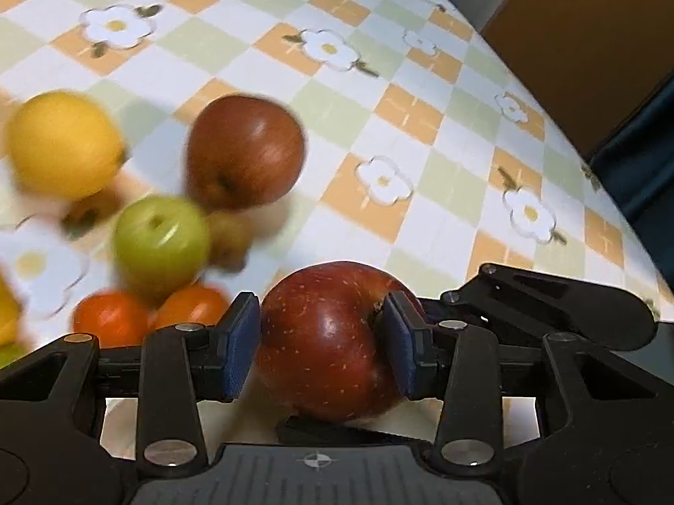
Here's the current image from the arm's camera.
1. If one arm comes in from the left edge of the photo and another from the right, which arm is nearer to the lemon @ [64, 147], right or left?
Left.
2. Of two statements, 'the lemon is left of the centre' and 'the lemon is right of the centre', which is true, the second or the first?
The first.
